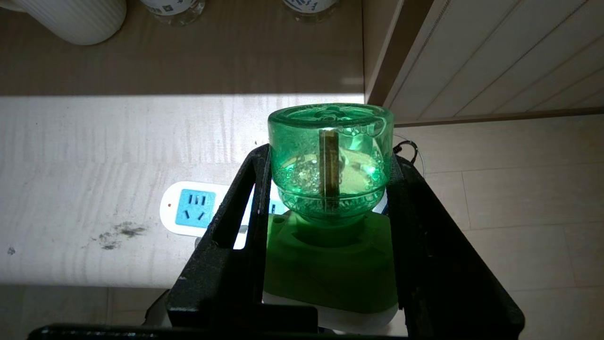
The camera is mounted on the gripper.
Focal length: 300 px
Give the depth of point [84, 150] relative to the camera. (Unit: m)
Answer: Point [84, 150] is at a depth of 0.337 m.
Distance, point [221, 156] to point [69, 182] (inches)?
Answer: The direct distance between point [221, 156] and point [69, 182] works out to 6.8 in.
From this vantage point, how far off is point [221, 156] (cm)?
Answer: Point [221, 156] lies at roughly 32.2 cm from the camera.
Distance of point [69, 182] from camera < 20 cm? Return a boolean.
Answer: false
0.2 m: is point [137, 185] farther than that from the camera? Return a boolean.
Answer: true
